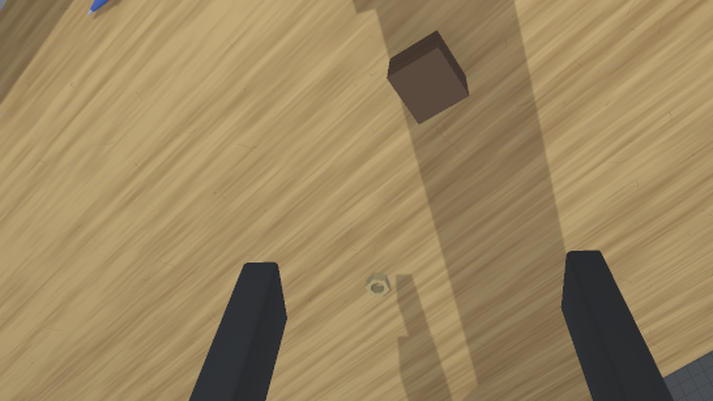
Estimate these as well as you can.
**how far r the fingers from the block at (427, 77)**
The block at (427, 77) is 13.6 centimetres away.

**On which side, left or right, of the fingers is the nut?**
For the nut, it's left.

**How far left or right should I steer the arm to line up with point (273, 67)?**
It's 7.4 centimetres to the left.

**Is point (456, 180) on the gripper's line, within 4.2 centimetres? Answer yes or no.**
no

